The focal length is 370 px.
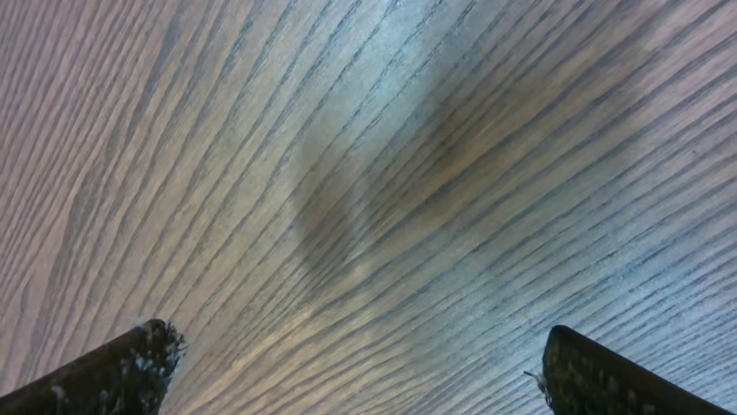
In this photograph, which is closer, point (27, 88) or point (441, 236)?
point (441, 236)

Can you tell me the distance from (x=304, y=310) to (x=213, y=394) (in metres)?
0.090

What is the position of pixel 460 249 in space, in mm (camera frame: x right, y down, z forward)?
(39, 18, 152)

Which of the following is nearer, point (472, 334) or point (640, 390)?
point (640, 390)

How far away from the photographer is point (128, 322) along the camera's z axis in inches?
8.39

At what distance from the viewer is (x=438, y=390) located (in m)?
0.177

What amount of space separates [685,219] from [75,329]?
1.029 ft

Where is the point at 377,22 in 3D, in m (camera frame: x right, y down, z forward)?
(0.004, -0.065, 0.133)

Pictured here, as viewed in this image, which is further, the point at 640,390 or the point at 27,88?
the point at 27,88

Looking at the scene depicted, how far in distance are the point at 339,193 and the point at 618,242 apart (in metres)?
0.108

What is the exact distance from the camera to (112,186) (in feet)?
0.605

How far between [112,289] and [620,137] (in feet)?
0.829

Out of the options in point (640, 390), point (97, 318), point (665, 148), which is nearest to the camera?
point (640, 390)

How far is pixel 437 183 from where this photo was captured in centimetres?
14.6

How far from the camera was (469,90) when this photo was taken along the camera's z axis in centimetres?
13.2

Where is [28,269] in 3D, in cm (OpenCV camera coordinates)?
(-20.0, 3.7, 21.9)

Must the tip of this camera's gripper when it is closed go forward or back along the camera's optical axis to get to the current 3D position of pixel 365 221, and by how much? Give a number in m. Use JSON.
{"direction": "forward", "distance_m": 0.063}

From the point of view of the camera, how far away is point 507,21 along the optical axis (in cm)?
12.3

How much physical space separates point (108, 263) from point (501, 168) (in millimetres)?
206

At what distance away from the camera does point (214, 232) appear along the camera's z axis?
0.178 m

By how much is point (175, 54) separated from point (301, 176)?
0.073 meters

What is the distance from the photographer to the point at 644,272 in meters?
0.138

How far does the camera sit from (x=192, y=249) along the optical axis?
7.28 inches

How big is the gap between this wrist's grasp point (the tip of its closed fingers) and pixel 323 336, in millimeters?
95

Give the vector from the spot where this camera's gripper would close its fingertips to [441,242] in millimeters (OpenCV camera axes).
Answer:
(31, -20, 58)

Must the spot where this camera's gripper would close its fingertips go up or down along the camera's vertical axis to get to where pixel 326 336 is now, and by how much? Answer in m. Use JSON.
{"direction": "down", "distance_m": 0.029}

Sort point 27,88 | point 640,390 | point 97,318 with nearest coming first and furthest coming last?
1. point 640,390
2. point 27,88
3. point 97,318
